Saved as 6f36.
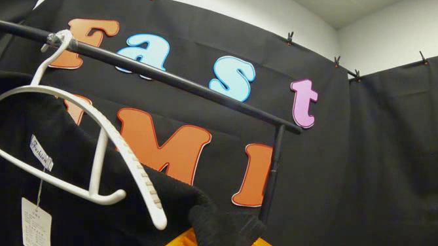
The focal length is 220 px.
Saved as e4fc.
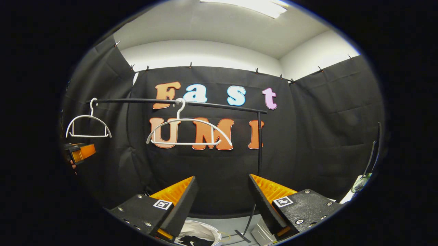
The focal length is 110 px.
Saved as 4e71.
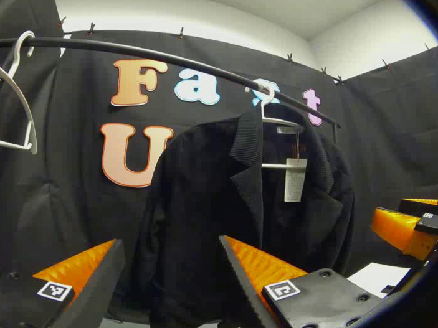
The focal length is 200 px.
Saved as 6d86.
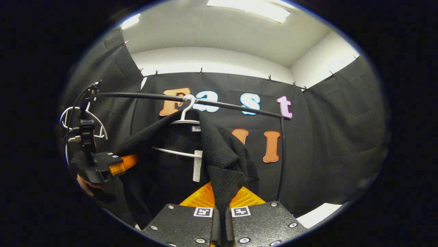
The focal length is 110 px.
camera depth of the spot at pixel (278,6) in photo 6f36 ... 1.76 metres
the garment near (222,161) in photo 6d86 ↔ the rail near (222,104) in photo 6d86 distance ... 0.27 metres
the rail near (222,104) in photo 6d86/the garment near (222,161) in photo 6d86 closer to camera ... The garment
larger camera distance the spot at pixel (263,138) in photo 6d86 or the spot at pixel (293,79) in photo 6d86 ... The spot at pixel (293,79) in photo 6d86
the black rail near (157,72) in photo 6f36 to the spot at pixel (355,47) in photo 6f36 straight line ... 2.25 metres
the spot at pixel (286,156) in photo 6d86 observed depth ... 0.82 metres
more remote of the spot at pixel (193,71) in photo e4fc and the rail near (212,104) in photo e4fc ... The spot at pixel (193,71) in photo e4fc
